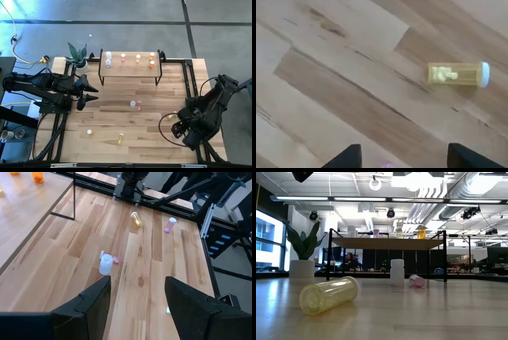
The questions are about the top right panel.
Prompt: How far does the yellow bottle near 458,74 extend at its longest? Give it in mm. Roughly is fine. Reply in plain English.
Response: The longest measurement of the yellow bottle near 458,74 is around 66 mm.

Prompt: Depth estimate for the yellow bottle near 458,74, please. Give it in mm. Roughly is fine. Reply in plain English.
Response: The range from the camera to the yellow bottle near 458,74 is 299 mm.

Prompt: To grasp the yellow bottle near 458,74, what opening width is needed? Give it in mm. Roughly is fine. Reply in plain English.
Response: The breadth of the yellow bottle near 458,74 is about 28 mm.

